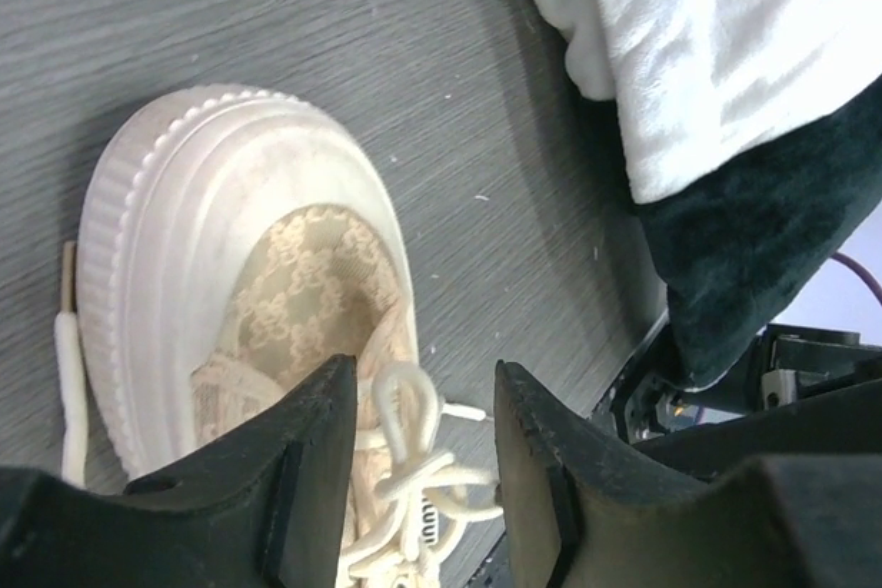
The approach-axis offset between the TCP and the shoe is 2cm.
Horizontally, the shoe is offset from the gripper to the left.
